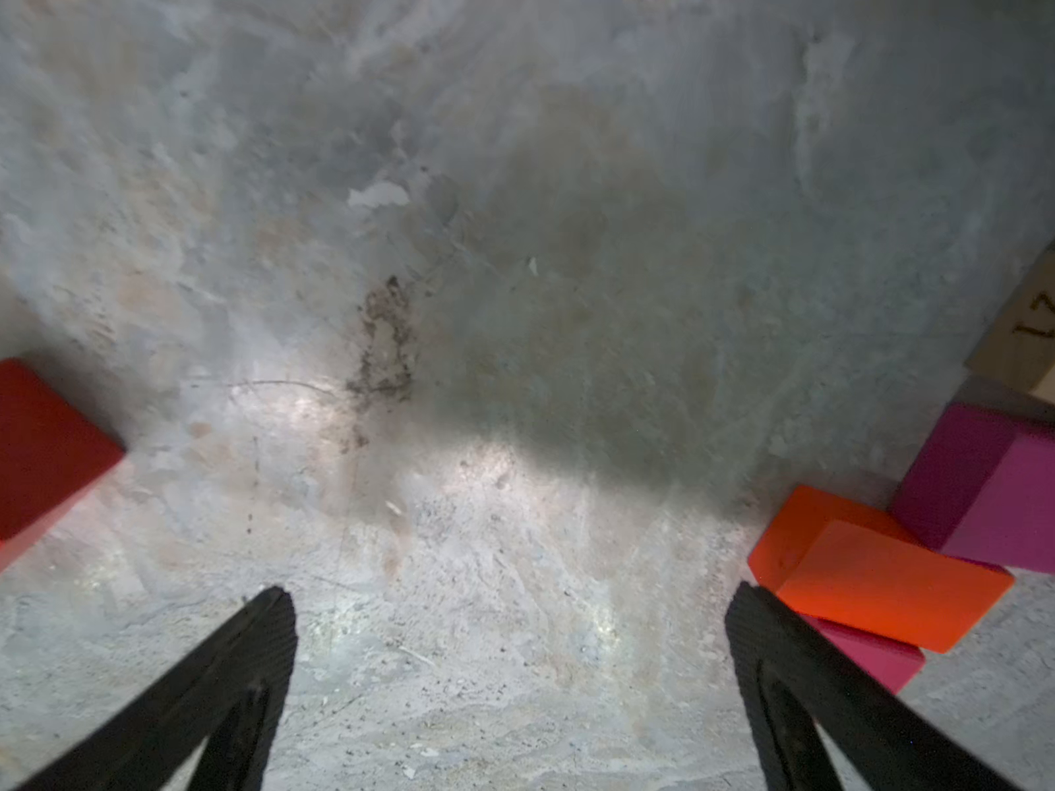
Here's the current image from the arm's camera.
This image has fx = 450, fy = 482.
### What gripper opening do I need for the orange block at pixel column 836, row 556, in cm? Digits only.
2.7

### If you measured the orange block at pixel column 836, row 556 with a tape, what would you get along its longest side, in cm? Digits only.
5.6

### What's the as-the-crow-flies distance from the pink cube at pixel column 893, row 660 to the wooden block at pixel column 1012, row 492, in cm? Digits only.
4.9

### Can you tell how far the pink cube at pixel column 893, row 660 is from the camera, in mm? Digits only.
115

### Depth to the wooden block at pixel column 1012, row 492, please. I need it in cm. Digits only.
9.6

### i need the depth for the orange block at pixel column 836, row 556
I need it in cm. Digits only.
10.4

